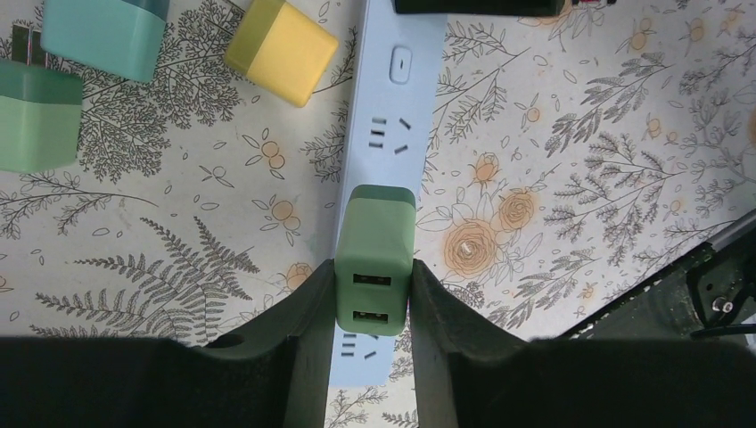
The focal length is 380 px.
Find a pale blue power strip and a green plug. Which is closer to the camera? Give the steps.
Pale blue power strip: at (398, 99), depth ≈ 20.3 cm
Green plug: at (374, 242), depth ≈ 12.7 cm
Depths: 12.7 < 20.3
Closer to the camera: green plug
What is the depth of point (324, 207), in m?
0.236
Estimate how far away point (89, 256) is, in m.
0.213
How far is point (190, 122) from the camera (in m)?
0.209
